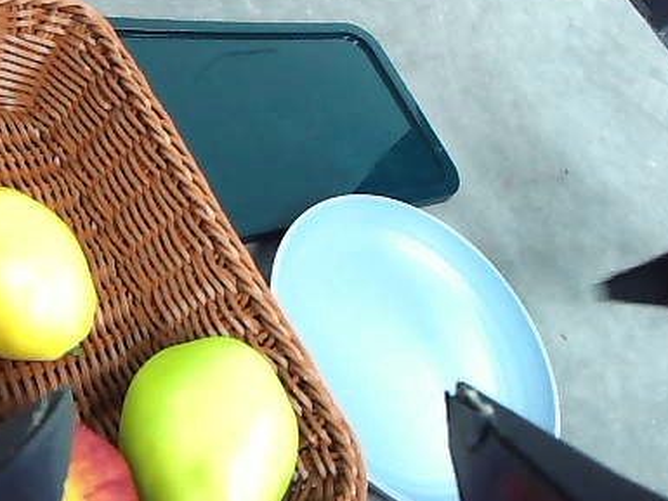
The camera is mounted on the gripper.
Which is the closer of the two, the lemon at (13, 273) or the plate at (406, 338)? the lemon
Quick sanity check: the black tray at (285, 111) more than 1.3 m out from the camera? no
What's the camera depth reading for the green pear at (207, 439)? about 0.279 m
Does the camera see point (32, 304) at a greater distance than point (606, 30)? no
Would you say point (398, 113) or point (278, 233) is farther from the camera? point (398, 113)
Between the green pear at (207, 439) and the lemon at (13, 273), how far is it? about 0.097 m
